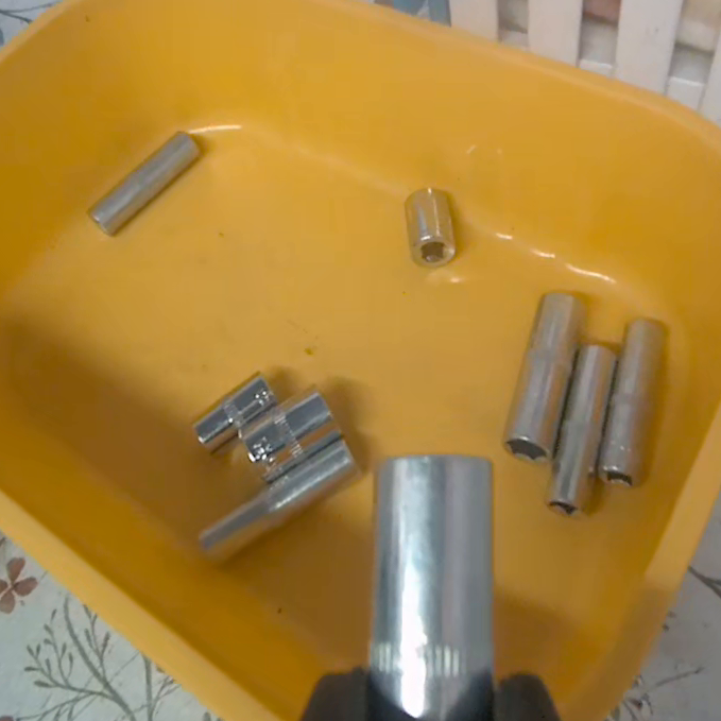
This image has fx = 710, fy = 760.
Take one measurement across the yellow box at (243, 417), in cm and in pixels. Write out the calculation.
True size ≈ 17.5 cm
Edge pixels: (151, 657), (400, 14)
Size in pixels = √((400 - 151)² + (657 - 14)²) = 690 px
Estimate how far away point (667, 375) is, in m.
0.21
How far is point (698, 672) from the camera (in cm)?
17.7
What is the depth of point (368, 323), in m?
0.24
